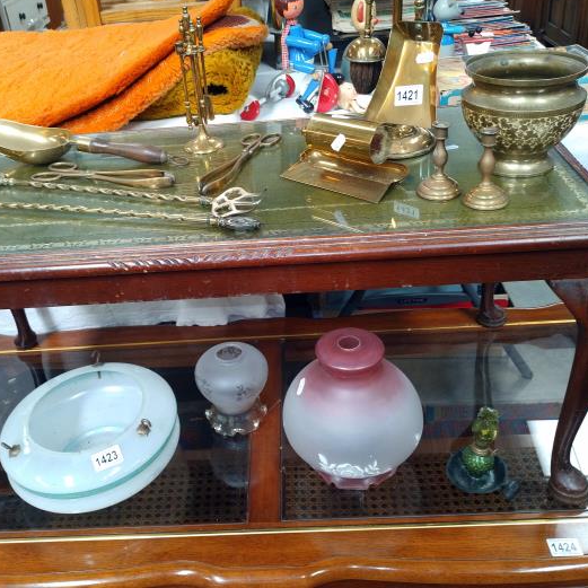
Going straight from the pink frosted glass vase seen at (352, 411) to the brass scoop seen at (61, 143) covers 0.523 meters.
The depth of the brass scoop seen at (61, 143) is 1.226 meters.
Seen from the camera, the pink frosted glass vase lies at a depth of 1.092 meters.
In this photo, of pixel (428, 347) and pixel (482, 464), the one closer to the camera is pixel (482, 464).
The vector from pixel (524, 483) to pixel (482, 384) has a length of 0.190 meters.
The range from the camera to pixel (524, 483) is 1.154 meters.
A straight line from pixel (428, 347) to pixel (482, 464) would be 0.242 meters long.
